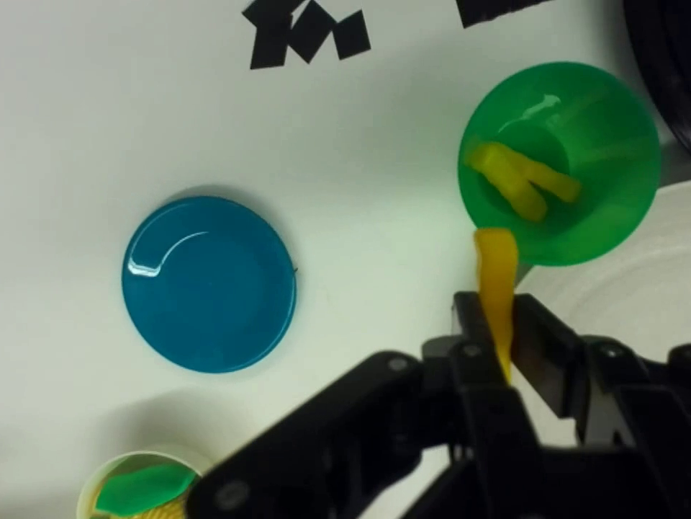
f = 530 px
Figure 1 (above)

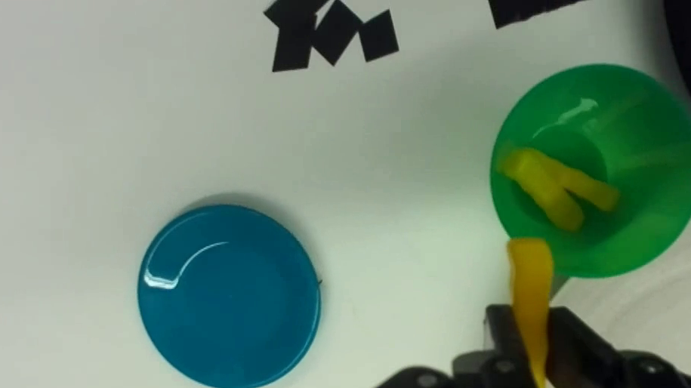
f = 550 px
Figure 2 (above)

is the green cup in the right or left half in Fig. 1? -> right
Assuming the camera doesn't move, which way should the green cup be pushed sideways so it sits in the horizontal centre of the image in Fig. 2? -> left
